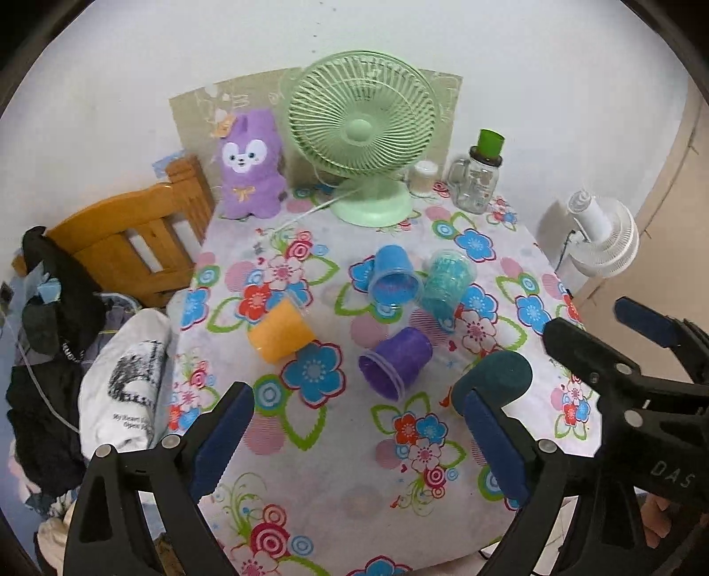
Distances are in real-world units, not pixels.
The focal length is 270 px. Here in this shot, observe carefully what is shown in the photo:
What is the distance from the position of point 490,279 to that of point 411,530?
40.9cm

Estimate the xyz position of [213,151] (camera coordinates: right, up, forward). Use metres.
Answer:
(-0.310, 0.339, 0.456)

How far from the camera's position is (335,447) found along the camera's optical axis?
29.6 cm

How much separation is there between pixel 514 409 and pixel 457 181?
47.0 cm

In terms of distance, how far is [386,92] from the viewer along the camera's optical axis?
0.832 ft

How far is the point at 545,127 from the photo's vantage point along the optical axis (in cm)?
47.0

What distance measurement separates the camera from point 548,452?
61 mm

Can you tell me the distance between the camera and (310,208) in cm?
53.5

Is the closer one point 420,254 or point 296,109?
point 296,109

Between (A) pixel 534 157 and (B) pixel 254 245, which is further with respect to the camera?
(A) pixel 534 157

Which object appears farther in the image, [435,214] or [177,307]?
[177,307]

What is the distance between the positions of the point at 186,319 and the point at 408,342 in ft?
1.152

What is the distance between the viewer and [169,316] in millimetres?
586

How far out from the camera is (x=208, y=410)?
0.313 metres

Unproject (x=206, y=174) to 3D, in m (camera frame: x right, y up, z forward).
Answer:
(-0.342, 0.305, 0.496)

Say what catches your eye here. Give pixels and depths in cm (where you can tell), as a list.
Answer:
- purple cup (397, 361): 28.9 cm
- blue cup (395, 277)
- orange cup (279, 332): 31.8 cm
- light teal cup (448, 279): 36.2 cm

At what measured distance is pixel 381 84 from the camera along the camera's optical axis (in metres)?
0.245

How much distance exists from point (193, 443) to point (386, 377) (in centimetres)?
28.0
